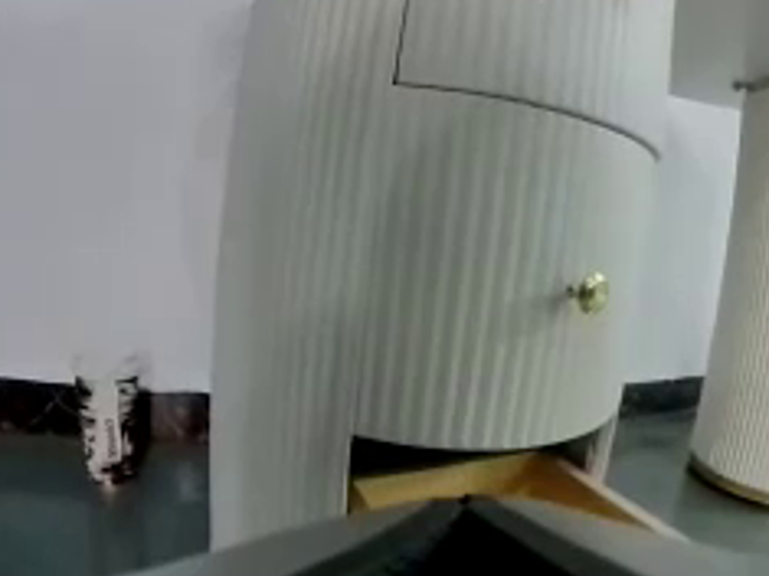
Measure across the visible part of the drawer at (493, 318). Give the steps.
Real size ~ 21.5 cm
Endpoints: (476, 447), (522, 106)
Size in the image = sqrt((522 - 476)**2 + (447 - 106)**2) = 344 px
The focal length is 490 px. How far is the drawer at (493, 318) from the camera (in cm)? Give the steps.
Depth = focal length * real size / size in the image = 490 * 21.5 / 344 = 30.6 cm
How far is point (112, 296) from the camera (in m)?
0.63
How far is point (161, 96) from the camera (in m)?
0.62
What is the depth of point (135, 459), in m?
0.58
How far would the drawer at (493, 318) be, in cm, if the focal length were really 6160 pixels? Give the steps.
Depth = focal length * real size / size in the image = 6160 * 21.5 / 344 = 385.0 cm
